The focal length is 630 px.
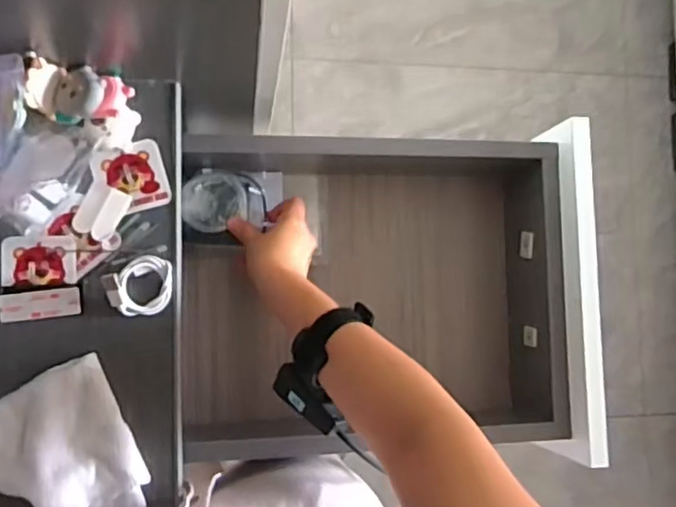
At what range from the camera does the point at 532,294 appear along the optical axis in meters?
0.62

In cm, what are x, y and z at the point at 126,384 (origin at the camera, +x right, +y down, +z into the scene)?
(-16.4, 10.2, 49.0)

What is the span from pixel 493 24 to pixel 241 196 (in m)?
0.89

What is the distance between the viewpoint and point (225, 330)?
25.08 inches

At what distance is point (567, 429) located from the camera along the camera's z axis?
576 millimetres

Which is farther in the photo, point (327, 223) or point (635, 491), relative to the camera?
point (635, 491)

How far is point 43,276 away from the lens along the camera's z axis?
1.600 ft

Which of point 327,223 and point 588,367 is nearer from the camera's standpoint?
point 588,367

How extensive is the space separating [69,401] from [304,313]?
187mm

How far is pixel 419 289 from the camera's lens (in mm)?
670

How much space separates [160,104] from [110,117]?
0.04m

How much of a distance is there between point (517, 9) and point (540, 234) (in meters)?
0.84

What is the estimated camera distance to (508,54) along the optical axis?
4.180 ft

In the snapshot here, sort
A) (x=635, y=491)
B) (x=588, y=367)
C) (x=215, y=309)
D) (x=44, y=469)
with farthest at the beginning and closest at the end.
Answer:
(x=635, y=491) > (x=215, y=309) > (x=588, y=367) > (x=44, y=469)

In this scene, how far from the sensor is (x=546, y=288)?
60.4 centimetres

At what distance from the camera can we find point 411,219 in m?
0.67

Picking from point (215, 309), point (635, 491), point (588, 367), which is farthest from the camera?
point (635, 491)

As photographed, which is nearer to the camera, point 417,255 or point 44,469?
point 44,469

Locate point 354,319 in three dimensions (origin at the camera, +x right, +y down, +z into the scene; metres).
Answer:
(0.013, 0.050, 0.477)

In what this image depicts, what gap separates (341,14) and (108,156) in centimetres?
87.3

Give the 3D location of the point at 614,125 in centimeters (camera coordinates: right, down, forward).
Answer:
(57.8, -26.8, 131.0)

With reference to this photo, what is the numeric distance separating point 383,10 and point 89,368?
1.03m

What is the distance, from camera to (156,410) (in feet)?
1.61
